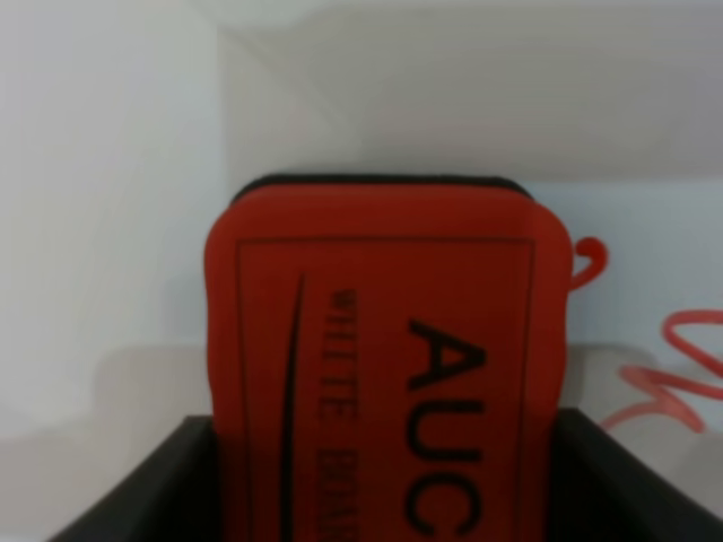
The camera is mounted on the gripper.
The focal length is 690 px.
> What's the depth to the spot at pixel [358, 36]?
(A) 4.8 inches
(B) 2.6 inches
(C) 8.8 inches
(A)
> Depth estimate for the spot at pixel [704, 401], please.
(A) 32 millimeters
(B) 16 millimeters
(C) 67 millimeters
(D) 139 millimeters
(D)
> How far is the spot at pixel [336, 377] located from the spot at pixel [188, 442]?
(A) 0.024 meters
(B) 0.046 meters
(A)
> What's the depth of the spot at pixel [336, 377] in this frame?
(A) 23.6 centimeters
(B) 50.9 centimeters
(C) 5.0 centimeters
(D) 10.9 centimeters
(D)
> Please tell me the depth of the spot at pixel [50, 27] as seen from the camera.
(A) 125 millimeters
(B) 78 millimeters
(A)
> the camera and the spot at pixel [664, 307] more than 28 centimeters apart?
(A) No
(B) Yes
(A)
